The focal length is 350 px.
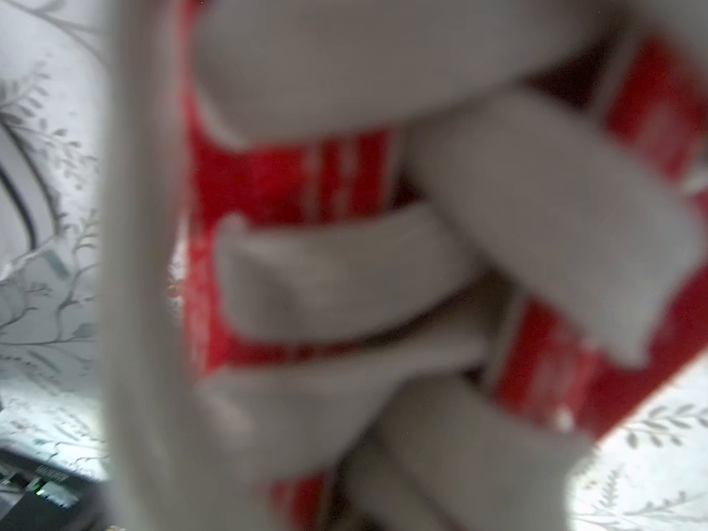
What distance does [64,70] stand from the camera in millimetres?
99

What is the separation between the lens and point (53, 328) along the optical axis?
193 millimetres

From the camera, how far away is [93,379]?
8.40 inches

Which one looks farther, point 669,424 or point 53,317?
point 53,317

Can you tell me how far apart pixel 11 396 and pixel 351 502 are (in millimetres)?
349

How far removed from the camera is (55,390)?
245 millimetres

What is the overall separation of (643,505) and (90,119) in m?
0.213

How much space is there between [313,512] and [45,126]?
0.132m

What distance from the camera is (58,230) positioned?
0.466 ft

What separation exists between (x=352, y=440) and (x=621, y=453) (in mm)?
100

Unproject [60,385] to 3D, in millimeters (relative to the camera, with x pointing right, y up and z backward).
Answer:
(-190, -73, -237)

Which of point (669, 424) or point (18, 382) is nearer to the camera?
point (669, 424)

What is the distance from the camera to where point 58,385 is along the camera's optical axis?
0.781 ft

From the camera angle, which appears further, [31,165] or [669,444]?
[31,165]

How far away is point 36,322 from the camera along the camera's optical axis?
0.642 feet

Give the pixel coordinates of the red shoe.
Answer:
[261, 185]

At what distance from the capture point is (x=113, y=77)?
9.2 centimetres

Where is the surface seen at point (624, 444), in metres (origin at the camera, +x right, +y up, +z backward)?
(0.084, -0.051, -0.106)
